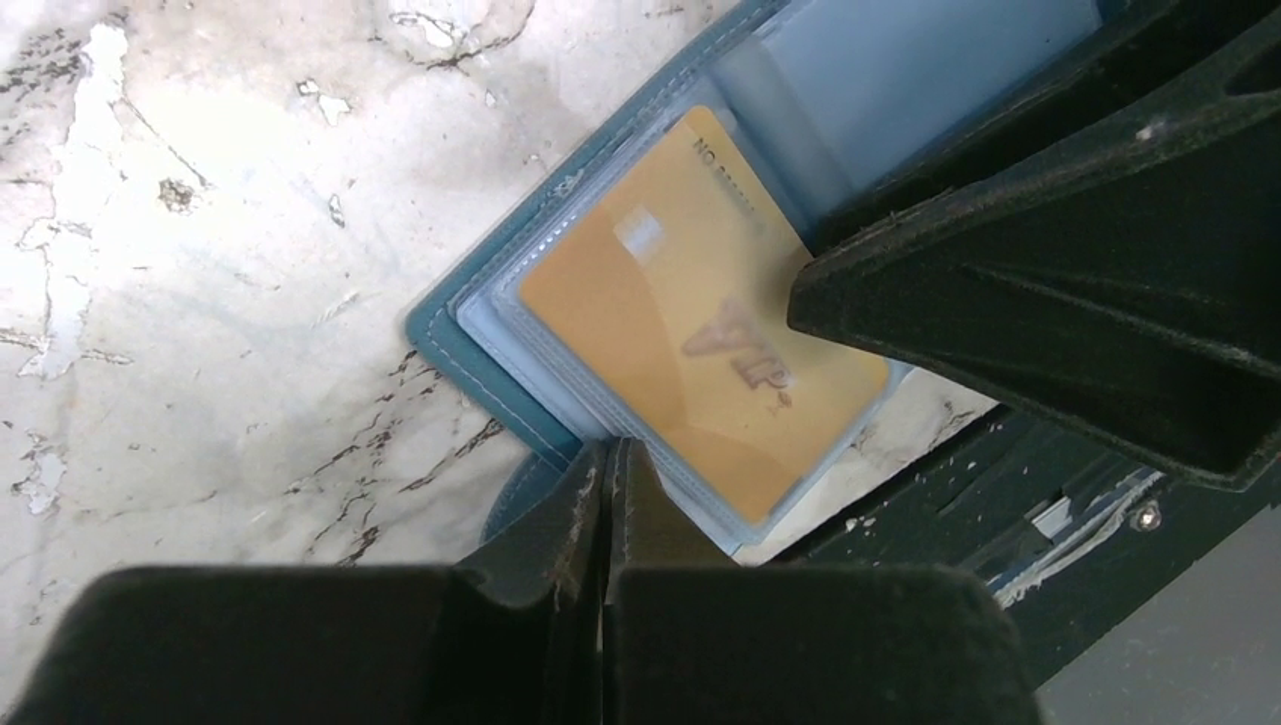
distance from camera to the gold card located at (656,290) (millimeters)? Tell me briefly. The distance between the lens and the gold card located at (656,290) is 139 mm.
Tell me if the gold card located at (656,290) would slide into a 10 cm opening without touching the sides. yes
